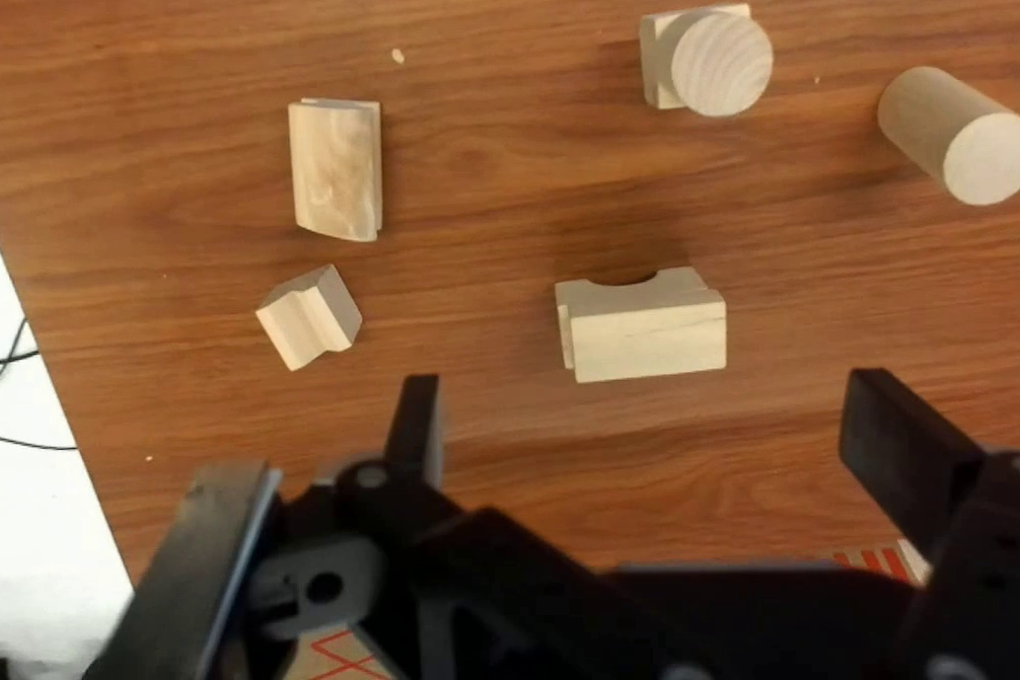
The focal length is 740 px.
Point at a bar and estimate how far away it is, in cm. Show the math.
Pixel: (650, 344)
Edges: (638, 284), (649, 376)
Apparent span = sqrt((649 - 638)**2 + (376 - 284)**2) = 93 px
Physical span ~ 3.9 cm
Depth = focal length * physical span / apparent span = 740 * 3.9 / 93 = 31.0 cm
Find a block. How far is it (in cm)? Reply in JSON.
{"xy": [623, 296], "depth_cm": 31.3}
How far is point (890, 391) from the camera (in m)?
0.145
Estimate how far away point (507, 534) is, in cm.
9.3
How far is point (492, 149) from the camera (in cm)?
31.4
